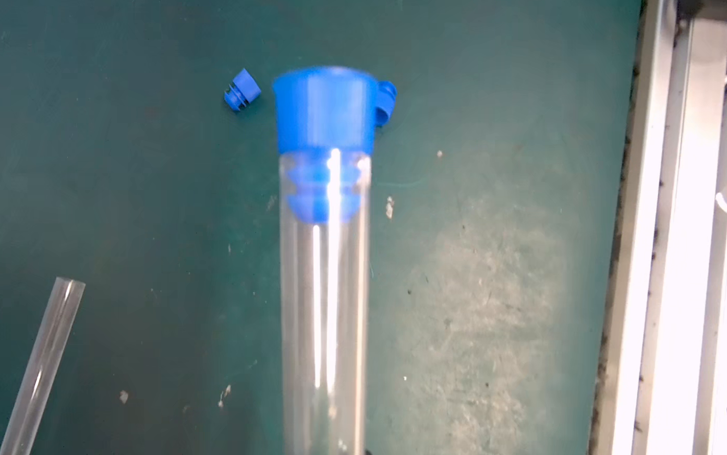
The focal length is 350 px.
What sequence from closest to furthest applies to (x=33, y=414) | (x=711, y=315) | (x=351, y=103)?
(x=351, y=103)
(x=33, y=414)
(x=711, y=315)

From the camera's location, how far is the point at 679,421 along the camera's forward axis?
199 mm

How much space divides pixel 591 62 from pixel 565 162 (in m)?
0.060

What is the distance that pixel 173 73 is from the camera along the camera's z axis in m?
0.220

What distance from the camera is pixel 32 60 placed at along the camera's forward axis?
0.216 meters

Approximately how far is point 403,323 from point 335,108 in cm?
15.2

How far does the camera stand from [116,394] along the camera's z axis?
18.0 centimetres

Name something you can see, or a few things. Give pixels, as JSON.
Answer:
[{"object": "empty clear tube", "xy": [28, 410]}]

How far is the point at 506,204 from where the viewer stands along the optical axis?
0.216m

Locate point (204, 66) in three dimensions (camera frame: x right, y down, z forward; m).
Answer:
(-0.102, -0.095, 0.222)

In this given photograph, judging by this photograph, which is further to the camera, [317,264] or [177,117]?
[177,117]

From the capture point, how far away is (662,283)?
0.214 metres

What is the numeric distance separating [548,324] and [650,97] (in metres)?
0.137

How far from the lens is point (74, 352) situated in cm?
18.2

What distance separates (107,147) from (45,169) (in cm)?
4.2

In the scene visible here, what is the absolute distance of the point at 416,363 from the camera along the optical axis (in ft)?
0.640

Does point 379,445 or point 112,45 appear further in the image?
point 112,45

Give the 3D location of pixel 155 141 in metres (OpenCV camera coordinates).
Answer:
(-0.131, -0.050, 0.210)
